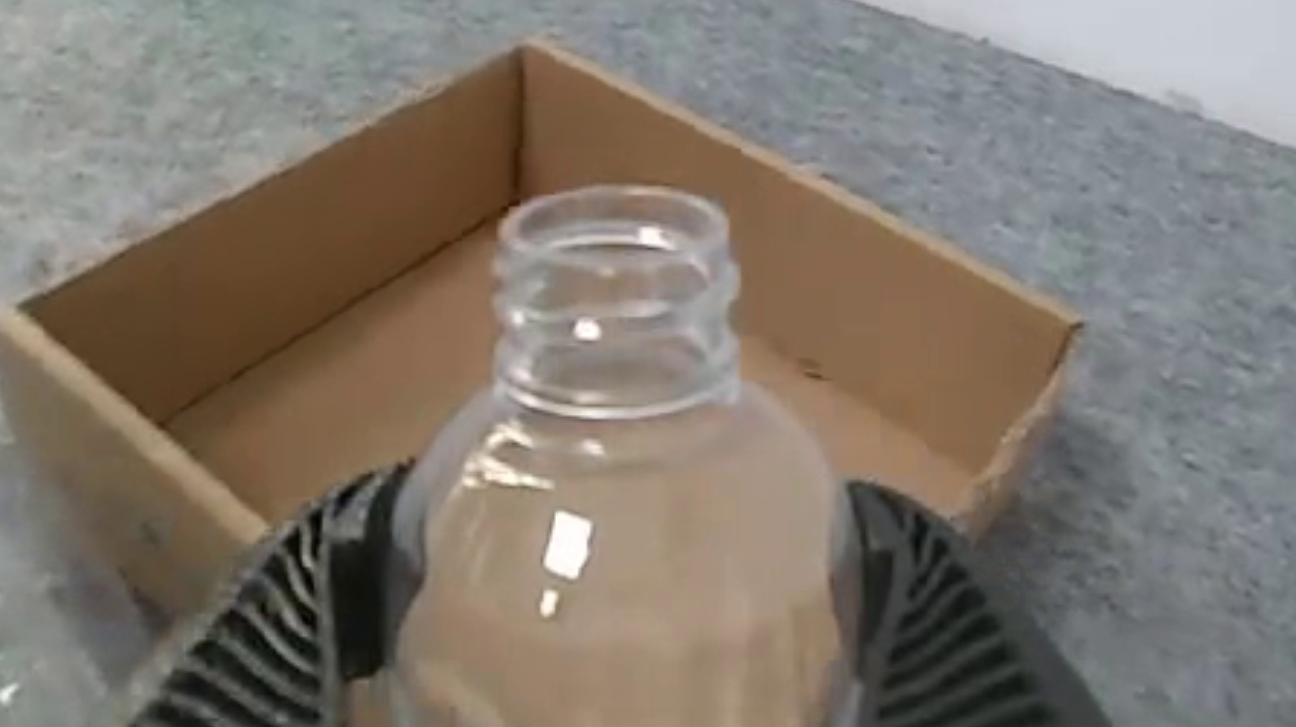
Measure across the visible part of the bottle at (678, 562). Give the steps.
Actual span ~ 4.0 cm
Endpoints: (393, 562), (855, 562)
Span in the image = 855 - 393 = 462 px
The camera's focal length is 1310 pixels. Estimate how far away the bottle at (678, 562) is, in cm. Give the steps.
Depth = focal length * actual span / span in the image = 1310 * 4.0 / 462 = 11.3 cm
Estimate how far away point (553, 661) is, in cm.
10.6
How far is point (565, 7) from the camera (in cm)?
51.0
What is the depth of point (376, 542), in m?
0.118
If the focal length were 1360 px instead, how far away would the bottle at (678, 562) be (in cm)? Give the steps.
Depth = focal length * actual span / span in the image = 1360 * 4.0 / 462 = 11.8 cm
